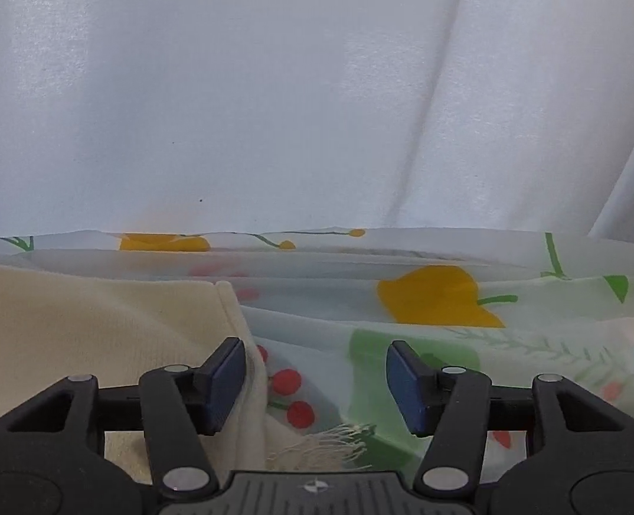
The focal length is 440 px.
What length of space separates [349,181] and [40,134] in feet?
0.618

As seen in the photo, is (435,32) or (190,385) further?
(435,32)

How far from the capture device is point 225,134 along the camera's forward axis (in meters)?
0.236

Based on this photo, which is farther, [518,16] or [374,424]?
[518,16]

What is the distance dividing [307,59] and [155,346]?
0.513ft

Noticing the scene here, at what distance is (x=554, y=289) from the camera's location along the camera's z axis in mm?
251

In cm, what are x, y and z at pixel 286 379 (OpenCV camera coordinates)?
(-1.2, 4.7, 16.6)

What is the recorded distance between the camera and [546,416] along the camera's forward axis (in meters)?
0.071

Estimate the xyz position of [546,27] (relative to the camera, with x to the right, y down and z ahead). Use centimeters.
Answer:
(13.3, -13.2, 20.5)

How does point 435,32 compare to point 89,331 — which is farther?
point 435,32

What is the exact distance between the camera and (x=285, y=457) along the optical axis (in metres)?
0.132

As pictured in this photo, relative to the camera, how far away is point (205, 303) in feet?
0.550

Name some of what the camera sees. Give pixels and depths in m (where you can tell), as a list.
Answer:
- frayed fringe (329,446): 0.144 m
- garment (16,331): 0.152 m
- floral cloth (488,319)

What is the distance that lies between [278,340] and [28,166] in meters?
0.181

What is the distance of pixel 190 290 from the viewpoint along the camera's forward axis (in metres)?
0.171

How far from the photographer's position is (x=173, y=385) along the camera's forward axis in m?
0.087

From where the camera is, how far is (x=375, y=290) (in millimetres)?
246

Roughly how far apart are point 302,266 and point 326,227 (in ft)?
0.168
